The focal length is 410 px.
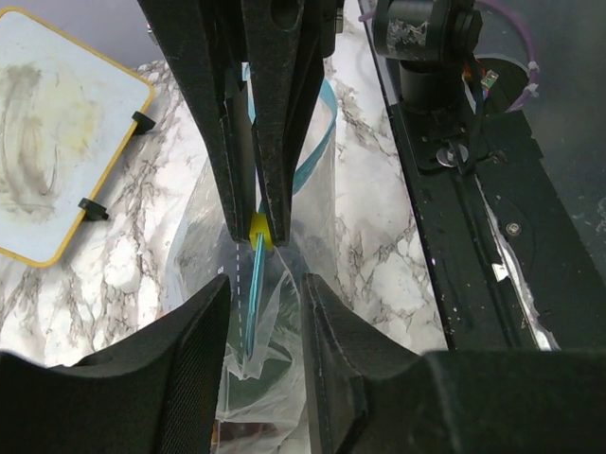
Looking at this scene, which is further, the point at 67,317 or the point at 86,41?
the point at 86,41

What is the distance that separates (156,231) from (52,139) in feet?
0.603

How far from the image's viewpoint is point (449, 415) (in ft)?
0.101

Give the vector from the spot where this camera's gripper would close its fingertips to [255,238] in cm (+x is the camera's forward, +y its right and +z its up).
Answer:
(0.6, -0.4, 1.6)

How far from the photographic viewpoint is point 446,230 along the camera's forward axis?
0.391m

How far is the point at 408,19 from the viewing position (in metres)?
0.358

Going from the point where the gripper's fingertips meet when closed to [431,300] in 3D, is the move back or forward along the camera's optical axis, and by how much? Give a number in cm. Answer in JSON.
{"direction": "forward", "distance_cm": 21.2}

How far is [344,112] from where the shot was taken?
504 millimetres

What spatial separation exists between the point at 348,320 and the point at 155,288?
386 millimetres

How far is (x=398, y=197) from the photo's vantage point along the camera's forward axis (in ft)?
1.384

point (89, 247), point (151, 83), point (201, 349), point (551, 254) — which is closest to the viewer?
point (201, 349)

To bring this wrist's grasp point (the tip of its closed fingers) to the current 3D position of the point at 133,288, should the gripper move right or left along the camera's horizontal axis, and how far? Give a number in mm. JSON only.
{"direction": "left", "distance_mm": 176}

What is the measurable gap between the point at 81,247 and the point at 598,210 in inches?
21.75

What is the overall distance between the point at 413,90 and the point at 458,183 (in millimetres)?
109

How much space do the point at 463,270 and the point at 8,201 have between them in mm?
500

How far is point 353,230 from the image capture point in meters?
0.416

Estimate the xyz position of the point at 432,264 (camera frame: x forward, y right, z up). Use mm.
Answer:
(377, 117, -34)

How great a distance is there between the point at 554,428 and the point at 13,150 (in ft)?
1.936

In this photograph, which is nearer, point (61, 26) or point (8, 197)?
point (8, 197)

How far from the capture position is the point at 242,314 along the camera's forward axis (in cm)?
15.2

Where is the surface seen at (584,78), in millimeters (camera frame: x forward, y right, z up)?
(435, 290, 154)

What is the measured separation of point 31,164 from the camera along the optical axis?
0.484m

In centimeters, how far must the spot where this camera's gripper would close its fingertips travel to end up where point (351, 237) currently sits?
27.1

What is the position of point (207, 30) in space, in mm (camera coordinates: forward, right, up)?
(114, -27, 55)

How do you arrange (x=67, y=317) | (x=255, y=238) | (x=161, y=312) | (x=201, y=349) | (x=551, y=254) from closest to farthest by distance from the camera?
(x=201, y=349)
(x=255, y=238)
(x=551, y=254)
(x=161, y=312)
(x=67, y=317)

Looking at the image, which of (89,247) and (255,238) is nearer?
(255,238)

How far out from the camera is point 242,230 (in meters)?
0.150
